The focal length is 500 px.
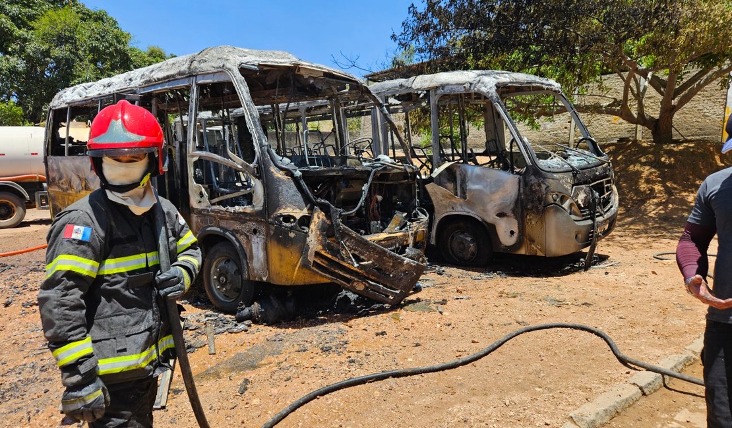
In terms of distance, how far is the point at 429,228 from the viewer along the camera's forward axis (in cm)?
679

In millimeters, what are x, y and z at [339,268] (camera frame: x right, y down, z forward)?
(-235, 480, 4371)

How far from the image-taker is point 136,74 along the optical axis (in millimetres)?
5742

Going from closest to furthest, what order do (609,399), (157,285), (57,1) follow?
1. (157,285)
2. (609,399)
3. (57,1)

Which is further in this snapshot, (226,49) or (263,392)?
(226,49)

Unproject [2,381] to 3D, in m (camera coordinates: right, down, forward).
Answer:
(-2.68, 1.24, 3.66)

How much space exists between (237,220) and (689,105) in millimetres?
13111

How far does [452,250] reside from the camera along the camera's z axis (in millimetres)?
6742

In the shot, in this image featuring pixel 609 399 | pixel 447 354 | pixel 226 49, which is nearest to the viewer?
pixel 609 399

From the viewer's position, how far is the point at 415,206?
5.79 m

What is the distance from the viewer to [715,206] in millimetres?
2115

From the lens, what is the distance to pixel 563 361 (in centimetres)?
360

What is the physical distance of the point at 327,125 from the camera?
7926 millimetres

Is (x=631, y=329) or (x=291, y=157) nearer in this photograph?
(x=631, y=329)

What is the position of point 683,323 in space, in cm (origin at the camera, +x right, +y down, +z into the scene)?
(276, 95, 430)

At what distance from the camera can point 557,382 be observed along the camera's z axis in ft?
10.8

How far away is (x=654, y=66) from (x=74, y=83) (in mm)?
18348

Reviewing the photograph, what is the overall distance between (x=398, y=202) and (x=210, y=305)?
237 centimetres

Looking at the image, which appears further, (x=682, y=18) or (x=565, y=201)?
(x=682, y=18)

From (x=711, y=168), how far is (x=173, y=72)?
36.3 feet

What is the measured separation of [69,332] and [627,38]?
9.44 metres

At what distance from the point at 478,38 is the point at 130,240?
978 centimetres

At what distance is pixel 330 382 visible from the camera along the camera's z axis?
11.2ft
